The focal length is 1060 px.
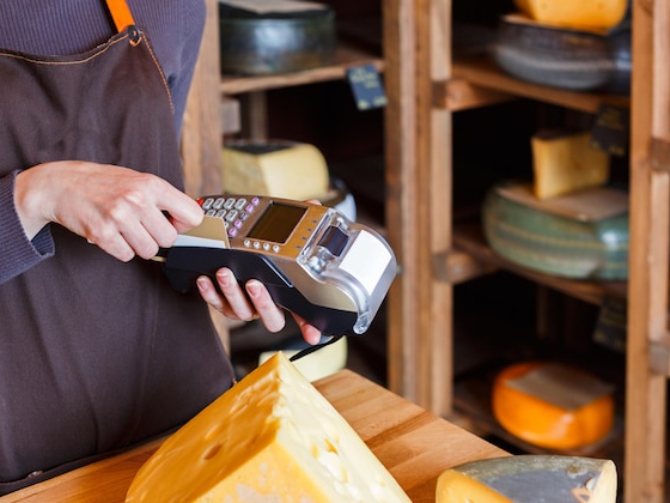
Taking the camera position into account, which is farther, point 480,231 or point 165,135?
point 480,231

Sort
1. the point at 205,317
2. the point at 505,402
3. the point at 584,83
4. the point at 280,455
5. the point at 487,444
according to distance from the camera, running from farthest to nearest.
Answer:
the point at 505,402, the point at 584,83, the point at 205,317, the point at 487,444, the point at 280,455

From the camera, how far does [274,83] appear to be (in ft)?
7.16

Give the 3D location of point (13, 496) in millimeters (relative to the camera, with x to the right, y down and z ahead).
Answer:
(-296, 226, 978)

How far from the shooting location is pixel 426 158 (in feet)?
7.87

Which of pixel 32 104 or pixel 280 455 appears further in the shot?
pixel 32 104

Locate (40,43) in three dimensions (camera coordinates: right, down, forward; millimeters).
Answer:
(-319, -224, 1146)

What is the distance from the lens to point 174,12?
3.94 ft

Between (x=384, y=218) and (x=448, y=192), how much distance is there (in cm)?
20

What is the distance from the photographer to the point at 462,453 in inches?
39.8

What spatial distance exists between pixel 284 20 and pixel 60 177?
1.24m

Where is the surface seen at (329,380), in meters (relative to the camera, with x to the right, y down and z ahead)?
(-0.01, 0.14, 1.19)

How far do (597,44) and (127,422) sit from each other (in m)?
1.18

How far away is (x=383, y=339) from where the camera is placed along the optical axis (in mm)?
2874

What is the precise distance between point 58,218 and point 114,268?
181 millimetres

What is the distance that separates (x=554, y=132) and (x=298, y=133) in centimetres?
89

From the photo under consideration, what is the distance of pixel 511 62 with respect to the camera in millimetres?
2120

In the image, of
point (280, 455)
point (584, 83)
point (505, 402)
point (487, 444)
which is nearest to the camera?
point (280, 455)

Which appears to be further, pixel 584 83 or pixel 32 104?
pixel 584 83

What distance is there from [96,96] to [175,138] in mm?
105

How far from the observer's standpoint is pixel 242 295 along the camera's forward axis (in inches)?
42.8

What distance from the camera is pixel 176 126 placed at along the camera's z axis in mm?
1272

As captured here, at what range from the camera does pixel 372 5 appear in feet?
9.42
